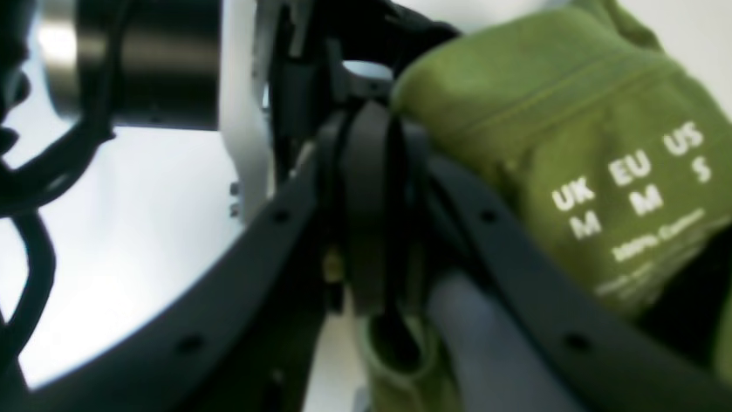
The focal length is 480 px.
Query: Which has the lower depth value, point 682,16 or point 139,178?
Result: Point 682,16
Query: how far between point 282,219 and point 173,151
Measure in mm.
Result: 220 mm
Query: Find out if point 173,151 is farther than 500 mm from the camera
Result: Nope
Query: Point 282,219 or point 54,3, farther from camera?
Result: Point 54,3
